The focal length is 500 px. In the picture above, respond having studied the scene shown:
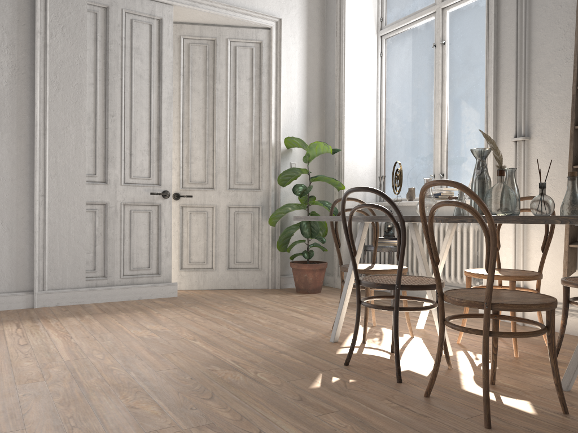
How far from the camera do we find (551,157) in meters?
3.48

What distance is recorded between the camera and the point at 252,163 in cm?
539

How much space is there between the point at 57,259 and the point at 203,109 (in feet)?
6.94

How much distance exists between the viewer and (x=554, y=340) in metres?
1.99

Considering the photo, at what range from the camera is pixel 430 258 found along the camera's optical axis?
7.05 ft

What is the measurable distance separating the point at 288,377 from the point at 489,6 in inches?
128

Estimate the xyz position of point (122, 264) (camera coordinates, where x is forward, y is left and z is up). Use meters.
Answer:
(4.59, 1.53, -0.40)

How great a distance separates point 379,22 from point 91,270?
160 inches

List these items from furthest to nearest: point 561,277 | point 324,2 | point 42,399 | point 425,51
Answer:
1. point 324,2
2. point 425,51
3. point 561,277
4. point 42,399

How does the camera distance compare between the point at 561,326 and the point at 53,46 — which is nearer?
the point at 561,326

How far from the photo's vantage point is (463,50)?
474 cm

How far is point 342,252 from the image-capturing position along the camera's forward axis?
215 inches

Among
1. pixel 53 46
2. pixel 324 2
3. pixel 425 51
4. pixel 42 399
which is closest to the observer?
pixel 42 399

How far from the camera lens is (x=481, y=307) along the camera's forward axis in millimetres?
1909

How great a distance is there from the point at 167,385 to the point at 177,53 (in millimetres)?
3933

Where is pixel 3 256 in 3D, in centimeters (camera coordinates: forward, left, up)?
(408, 233, -29)

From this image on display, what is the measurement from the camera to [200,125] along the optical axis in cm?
531

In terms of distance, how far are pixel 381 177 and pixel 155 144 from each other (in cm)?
241

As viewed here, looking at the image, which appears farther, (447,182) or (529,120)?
(529,120)

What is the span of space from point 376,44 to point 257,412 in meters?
4.77

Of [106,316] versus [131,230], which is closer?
[106,316]

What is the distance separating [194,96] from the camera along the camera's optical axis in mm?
5295

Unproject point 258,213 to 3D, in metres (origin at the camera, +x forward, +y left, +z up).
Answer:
(5.40, 0.33, 0.07)
